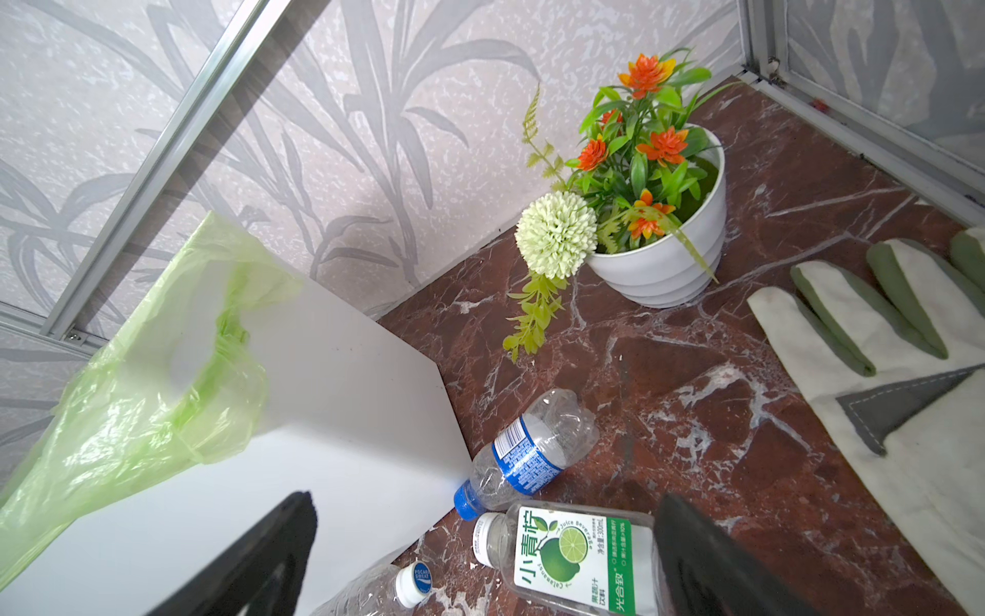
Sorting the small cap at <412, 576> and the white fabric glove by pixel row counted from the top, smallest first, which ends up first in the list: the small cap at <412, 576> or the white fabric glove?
the white fabric glove

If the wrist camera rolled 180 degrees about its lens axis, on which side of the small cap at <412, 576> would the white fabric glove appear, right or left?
left

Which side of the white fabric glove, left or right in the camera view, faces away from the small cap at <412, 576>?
right

